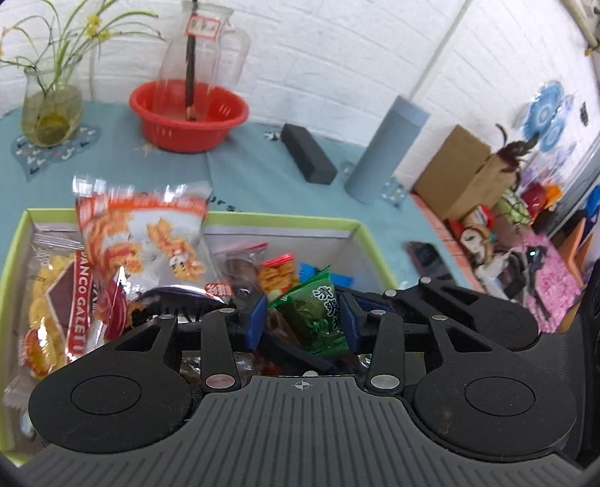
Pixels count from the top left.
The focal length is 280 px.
Find the distance between the spot at pixel (219, 89) and the camera. Use a full sentence.
Answer:
The picture puts the spot at pixel (219, 89) at a depth of 16.4 inches.
How far back from the lens is the spot at pixel (390, 111)? Use a full sentence.
Answer:
The spot at pixel (390, 111) is at a depth of 14.9 inches.
How far does the camera sit from the spot at pixel (372, 107)? Use a full sentence.
Answer:
The range from the camera to the spot at pixel (372, 107) is 22.7 inches.
Depth reading at the spot at pixel (513, 227)? Use a full sentence.
Answer:
In camera coordinates, the spot at pixel (513, 227) has a depth of 29.2 inches.
How far is the spot at pixel (314, 54) from me, looking through this camera? Use a full sentence.
Answer:
The picture puts the spot at pixel (314, 54) at a depth of 17.5 inches.
